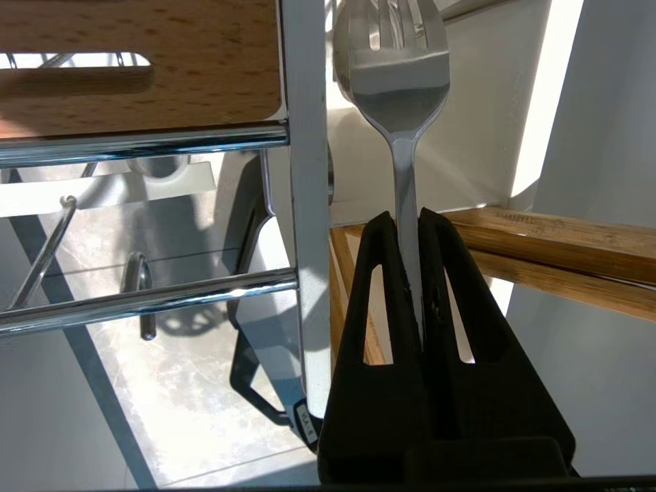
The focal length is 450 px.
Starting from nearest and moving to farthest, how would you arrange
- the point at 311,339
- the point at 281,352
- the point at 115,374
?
the point at 311,339 < the point at 281,352 < the point at 115,374

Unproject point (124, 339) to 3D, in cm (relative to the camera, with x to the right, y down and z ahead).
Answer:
(-38.7, 17.9, 87.7)

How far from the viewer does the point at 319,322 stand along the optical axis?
0.155m

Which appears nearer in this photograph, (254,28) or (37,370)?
(254,28)

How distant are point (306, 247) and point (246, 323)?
0.486 meters

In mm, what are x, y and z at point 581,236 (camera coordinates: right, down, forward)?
(72, -3, 118)

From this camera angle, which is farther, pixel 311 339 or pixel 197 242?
pixel 197 242

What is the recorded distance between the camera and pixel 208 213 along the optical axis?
78.5cm

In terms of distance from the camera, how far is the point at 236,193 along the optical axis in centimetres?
77.3

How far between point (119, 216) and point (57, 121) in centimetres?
71.4

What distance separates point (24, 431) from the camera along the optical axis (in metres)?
0.570

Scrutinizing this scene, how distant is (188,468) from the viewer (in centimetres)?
110.5

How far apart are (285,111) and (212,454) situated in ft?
3.771

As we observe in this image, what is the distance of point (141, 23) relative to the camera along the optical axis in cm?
10.6

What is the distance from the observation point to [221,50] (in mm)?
111

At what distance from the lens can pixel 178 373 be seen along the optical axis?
0.945 m

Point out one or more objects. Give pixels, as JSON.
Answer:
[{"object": "silver fork", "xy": [397, 83]}]

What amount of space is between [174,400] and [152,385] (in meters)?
0.064
